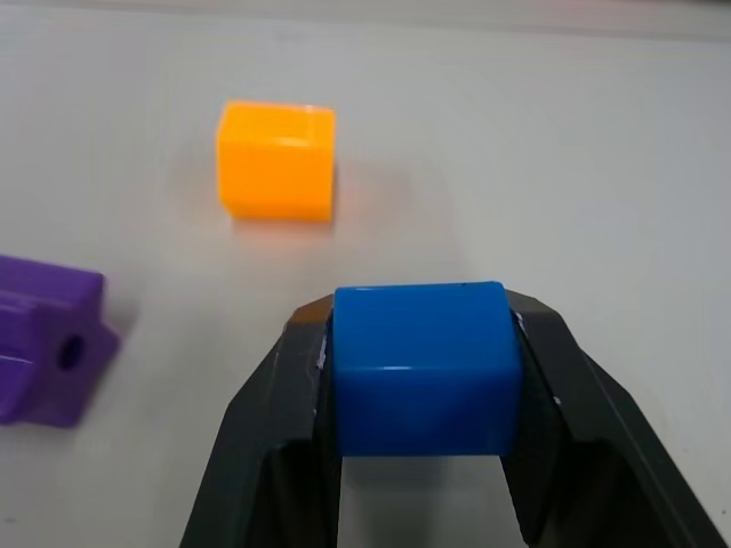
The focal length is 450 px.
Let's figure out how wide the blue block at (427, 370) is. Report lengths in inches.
1.1

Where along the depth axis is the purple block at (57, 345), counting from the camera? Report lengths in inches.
3.4

